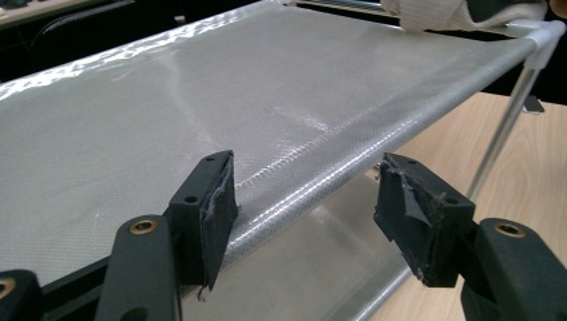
### What's the range from the camera to the spot at pixel column 322, row 129? Roughly is fine. Spell it out.
eighteen centimetres

### From the viewpoint of this shot, is the spot at pixel column 146, row 203 under 9 centimetres away? (yes/no)
no

### Which has more distance from the camera: the spot at pixel column 246, row 133 or the spot at pixel column 75, row 84?
the spot at pixel column 75, row 84

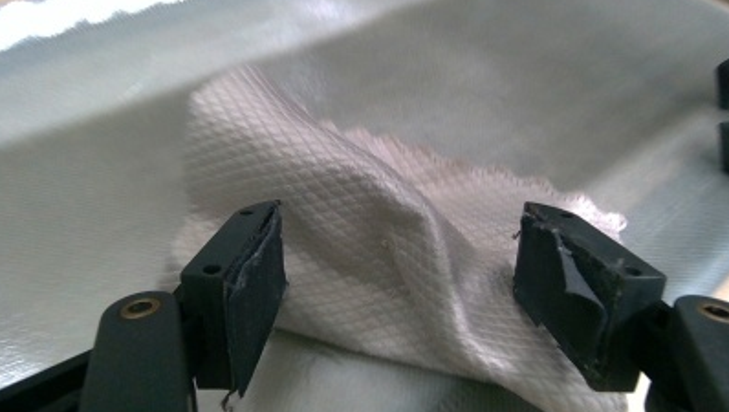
### What's the range from the camera to the spot at pixel column 433, row 301? Roughly is fine. Spell it out.
twelve centimetres

### From the viewpoint of this shot, is the spot at pixel column 376, row 251 under 30 centimetres away? (yes/no)
yes

### Which has more distance from the camera: the spot at pixel column 466, row 336 or the spot at pixel column 240, row 121?
the spot at pixel column 240, row 121

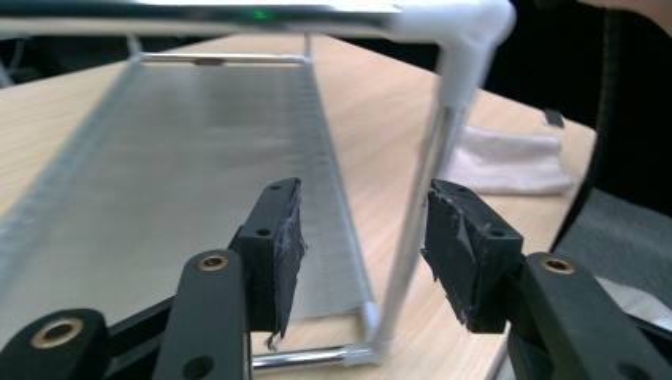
### What's the range from the camera to the spot at pixel column 192, row 110? Roughly is fine. Spell it out.
forty-two centimetres

### From the viewpoint of this shot, is the spot at pixel column 449, row 258 under 19 centimetres away? (yes/no)
yes

### Which has more distance from the camera: the spot at pixel column 379, row 277 or the spot at pixel column 181, row 176?
the spot at pixel column 181, row 176

